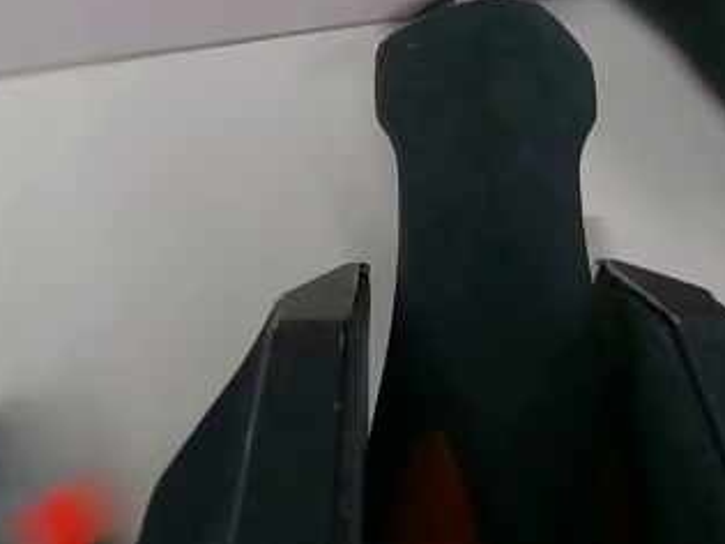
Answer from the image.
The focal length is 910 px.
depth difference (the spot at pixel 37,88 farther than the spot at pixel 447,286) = 107 mm.
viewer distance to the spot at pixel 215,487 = 65 mm.
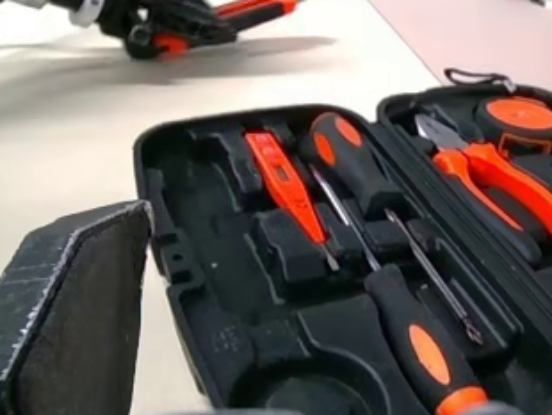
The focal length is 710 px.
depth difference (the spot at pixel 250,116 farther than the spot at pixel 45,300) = 357 mm.
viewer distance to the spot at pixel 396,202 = 370 mm.
